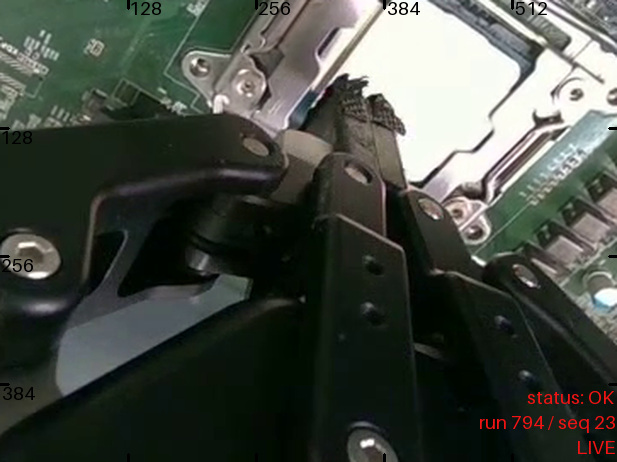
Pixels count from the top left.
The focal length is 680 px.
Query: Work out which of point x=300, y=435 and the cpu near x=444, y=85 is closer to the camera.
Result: point x=300, y=435
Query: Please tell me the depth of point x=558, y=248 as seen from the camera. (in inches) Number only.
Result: 7.8
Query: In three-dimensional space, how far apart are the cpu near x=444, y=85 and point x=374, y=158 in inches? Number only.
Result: 1.7
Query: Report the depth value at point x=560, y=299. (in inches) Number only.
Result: 4.6
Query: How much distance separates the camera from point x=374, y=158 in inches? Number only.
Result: 5.3
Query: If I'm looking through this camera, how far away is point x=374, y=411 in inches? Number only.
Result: 2.7
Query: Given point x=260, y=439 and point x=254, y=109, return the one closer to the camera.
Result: point x=260, y=439
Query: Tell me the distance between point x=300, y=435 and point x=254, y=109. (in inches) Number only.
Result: 4.7
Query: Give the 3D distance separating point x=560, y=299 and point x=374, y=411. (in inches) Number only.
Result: 2.3
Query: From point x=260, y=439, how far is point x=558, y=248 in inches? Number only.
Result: 6.0
